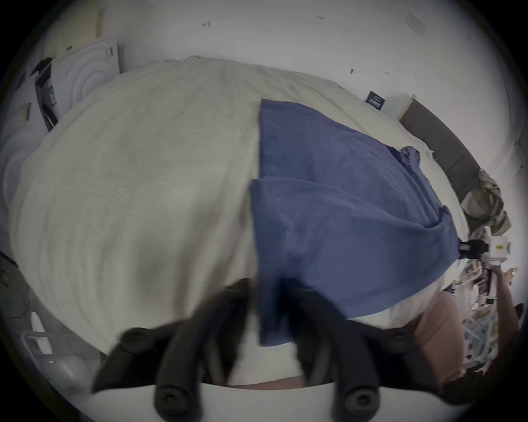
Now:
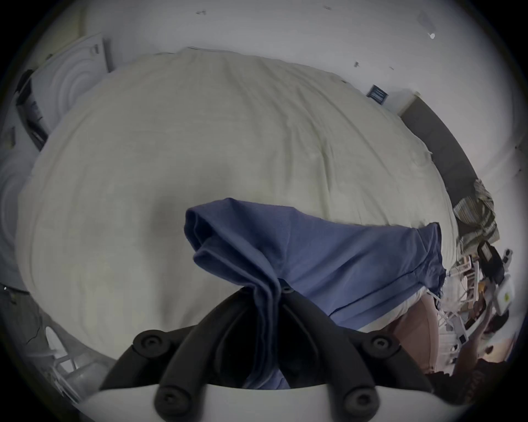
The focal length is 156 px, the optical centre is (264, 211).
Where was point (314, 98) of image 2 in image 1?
[305, 90]
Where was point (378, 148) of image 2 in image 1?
[373, 133]
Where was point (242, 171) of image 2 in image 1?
[220, 124]
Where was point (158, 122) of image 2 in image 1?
[156, 98]
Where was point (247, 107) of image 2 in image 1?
[236, 89]
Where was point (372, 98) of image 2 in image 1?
[370, 103]
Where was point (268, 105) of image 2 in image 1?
[257, 89]
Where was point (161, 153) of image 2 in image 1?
[151, 115]
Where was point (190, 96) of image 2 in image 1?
[187, 83]
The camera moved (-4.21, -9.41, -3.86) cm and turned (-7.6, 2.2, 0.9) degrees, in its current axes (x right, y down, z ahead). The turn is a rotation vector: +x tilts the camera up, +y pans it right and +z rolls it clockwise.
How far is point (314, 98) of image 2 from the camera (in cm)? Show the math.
Same point in image 1: (305, 90)
Lens distortion: too large to triangulate
Depth ~ 38.6 cm
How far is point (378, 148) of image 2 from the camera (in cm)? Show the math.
Same point in image 1: (373, 133)
Lens distortion: too large to triangulate
Depth ~ 38.2 cm
